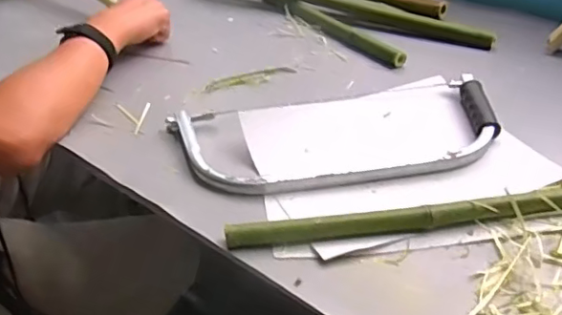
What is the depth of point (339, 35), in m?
0.810
